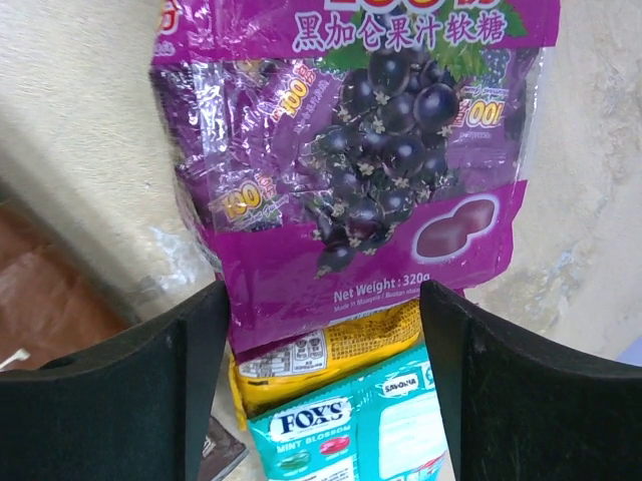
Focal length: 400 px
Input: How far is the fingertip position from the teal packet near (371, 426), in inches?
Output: Approx. 5 inches.
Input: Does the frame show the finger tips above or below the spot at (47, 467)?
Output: Above.
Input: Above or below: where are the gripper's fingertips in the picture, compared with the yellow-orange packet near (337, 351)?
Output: Above.
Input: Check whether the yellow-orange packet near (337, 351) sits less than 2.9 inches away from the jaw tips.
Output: Yes.
